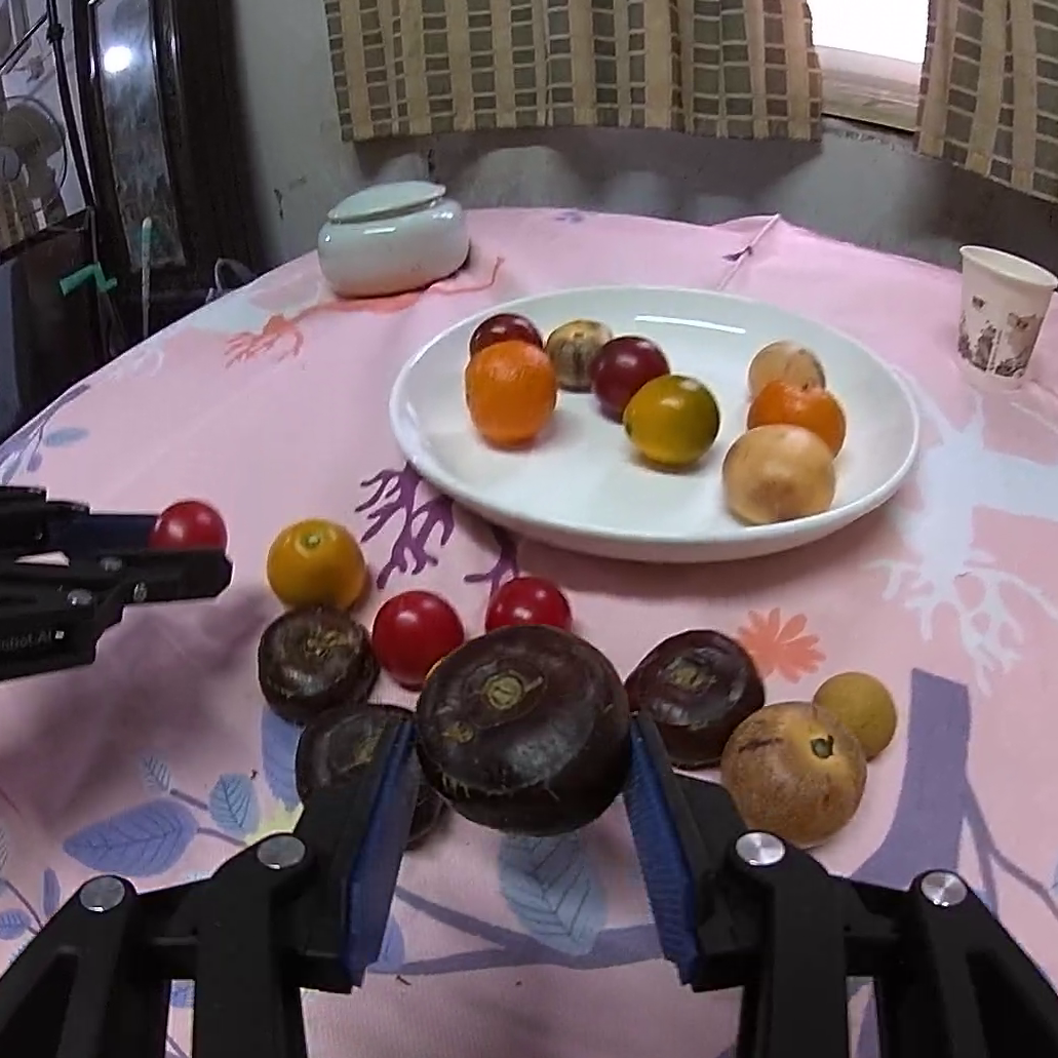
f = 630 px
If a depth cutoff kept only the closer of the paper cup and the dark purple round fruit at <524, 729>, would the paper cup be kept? No
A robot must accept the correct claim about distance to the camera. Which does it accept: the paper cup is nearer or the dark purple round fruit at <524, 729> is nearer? The dark purple round fruit is nearer
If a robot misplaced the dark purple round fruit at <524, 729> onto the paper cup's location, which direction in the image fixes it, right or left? Left
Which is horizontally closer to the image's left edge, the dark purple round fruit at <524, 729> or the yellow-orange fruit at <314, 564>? The yellow-orange fruit
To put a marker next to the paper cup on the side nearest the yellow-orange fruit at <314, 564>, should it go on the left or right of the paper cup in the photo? Left
